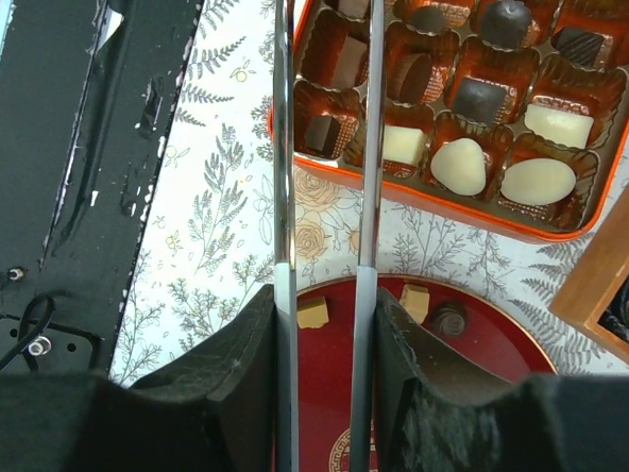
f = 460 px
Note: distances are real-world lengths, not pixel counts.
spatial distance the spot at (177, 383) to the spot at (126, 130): 29.4 cm
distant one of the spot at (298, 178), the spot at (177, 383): The spot at (298, 178)
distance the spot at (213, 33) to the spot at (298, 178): 11.7 cm
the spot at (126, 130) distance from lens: 32.7 cm
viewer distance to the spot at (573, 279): 34.0 cm
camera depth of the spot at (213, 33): 32.6 cm
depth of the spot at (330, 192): 33.7 cm
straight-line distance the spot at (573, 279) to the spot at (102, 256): 34.8 cm
